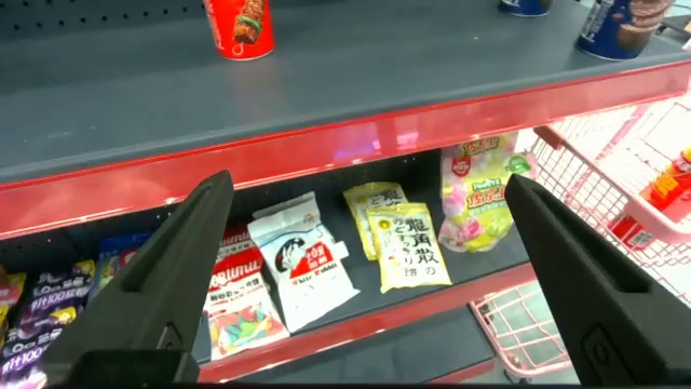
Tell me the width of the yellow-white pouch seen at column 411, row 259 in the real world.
120 mm
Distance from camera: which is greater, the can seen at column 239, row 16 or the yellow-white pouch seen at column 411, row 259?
the yellow-white pouch
